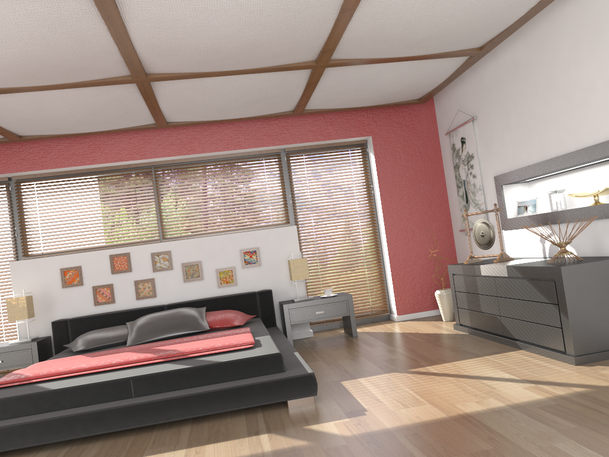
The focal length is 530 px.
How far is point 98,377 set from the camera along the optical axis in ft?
10.7

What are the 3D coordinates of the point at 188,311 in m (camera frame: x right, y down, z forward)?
(-1.05, 0.75, 4.79)

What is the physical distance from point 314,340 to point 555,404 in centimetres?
299

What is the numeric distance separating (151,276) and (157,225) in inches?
24.5

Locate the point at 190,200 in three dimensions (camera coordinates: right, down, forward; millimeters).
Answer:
(-1266, -307, 5861)

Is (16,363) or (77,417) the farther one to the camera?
(16,363)

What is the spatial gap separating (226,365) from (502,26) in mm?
3106

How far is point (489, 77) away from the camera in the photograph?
4.86m

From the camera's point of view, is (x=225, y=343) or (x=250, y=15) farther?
(x=225, y=343)

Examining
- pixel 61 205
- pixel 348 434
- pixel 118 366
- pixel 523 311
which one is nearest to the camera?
pixel 348 434

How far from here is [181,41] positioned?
11.0ft

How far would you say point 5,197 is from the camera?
18.1 feet

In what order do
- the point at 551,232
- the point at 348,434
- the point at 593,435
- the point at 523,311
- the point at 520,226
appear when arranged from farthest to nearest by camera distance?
the point at 520,226, the point at 551,232, the point at 523,311, the point at 348,434, the point at 593,435

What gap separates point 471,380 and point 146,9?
2877mm

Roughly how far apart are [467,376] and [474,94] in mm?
2980

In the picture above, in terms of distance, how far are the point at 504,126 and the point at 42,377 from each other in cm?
416

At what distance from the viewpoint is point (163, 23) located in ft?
10.2

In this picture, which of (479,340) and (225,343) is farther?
(479,340)

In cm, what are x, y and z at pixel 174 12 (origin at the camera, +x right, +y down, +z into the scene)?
(-74, -122, 299)

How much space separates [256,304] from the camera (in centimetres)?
538

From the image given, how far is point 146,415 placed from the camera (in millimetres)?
2999

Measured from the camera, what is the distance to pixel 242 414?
315 centimetres

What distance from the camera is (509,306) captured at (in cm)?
394
